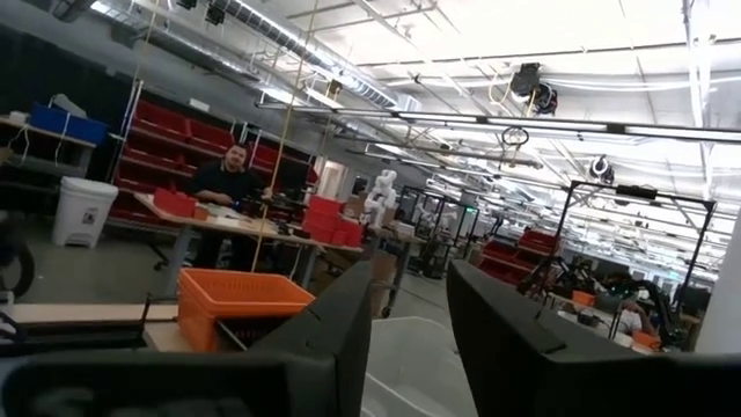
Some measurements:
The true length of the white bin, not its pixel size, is 0.57m.
